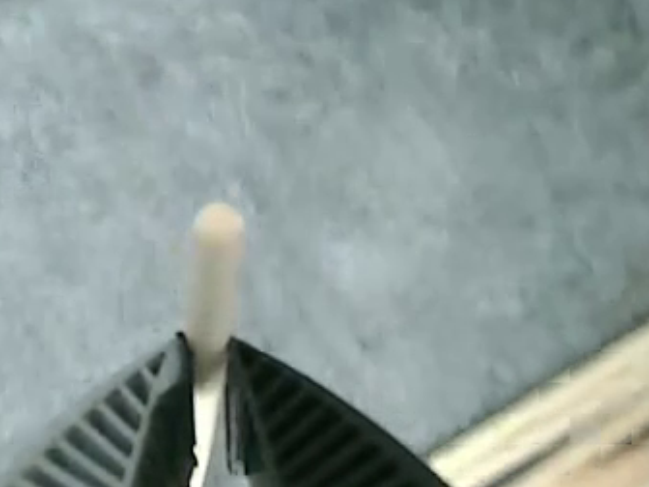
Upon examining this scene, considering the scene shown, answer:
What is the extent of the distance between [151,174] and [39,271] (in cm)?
3.8

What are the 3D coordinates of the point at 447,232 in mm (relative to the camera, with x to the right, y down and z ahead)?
(30, -3, 215)

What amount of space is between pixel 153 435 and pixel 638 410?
158 mm

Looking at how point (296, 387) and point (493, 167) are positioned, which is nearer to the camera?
point (296, 387)

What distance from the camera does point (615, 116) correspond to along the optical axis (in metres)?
0.207

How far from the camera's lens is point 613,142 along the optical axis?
0.209 meters

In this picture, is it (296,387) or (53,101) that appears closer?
(296,387)

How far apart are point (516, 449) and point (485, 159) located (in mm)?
76

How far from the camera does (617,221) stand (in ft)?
0.702

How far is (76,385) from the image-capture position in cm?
22.4

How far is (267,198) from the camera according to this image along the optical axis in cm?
21.2

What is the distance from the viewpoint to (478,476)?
0.752 ft

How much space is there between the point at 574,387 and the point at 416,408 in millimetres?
40

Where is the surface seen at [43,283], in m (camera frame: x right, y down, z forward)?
(-0.071, 0.010, 0.217)

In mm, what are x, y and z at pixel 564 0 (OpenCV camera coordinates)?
(54, -54, 200)

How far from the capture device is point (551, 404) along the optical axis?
22.3 cm

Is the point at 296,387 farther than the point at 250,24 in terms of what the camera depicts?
No

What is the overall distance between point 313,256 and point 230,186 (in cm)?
2.7

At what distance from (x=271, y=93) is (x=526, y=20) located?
6.0cm

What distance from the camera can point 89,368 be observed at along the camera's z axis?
0.732ft

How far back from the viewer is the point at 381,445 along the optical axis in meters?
0.103
